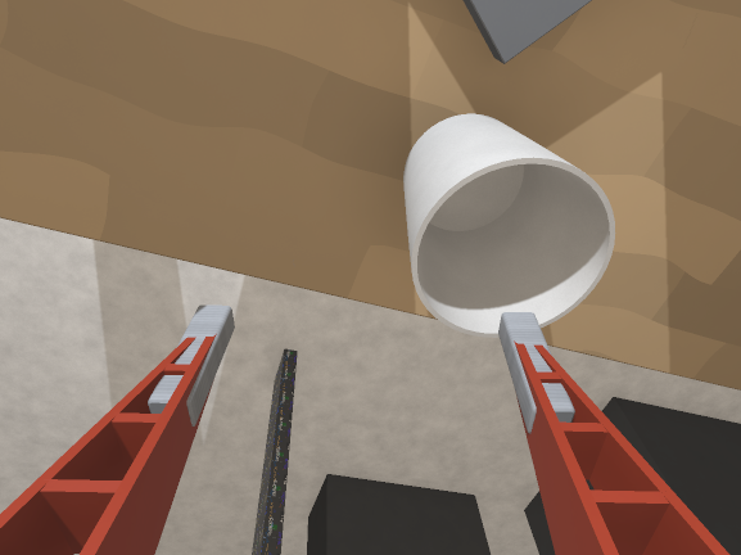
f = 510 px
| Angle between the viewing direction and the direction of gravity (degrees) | 33° |
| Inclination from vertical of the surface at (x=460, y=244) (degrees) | 5° |
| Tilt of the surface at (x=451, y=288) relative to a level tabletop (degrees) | 85° |
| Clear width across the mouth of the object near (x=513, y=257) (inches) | 2.7 inches |
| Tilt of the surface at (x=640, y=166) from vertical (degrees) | 90° |
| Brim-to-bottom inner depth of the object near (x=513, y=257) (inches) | 2.9 inches |
